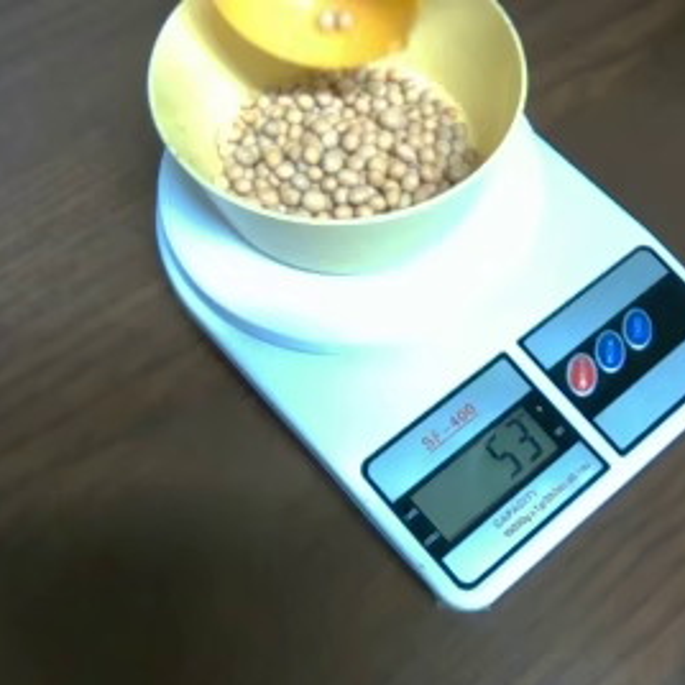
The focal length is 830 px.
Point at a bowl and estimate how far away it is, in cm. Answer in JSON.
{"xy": [213, 67], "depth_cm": 27.9}
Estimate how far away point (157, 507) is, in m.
0.287
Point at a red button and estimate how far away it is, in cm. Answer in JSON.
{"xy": [581, 366], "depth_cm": 29.4}
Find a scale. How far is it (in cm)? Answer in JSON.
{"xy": [484, 379], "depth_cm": 28.8}
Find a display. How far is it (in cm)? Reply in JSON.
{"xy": [507, 456], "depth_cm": 28.1}
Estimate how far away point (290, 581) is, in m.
0.279
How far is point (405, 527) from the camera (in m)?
0.269
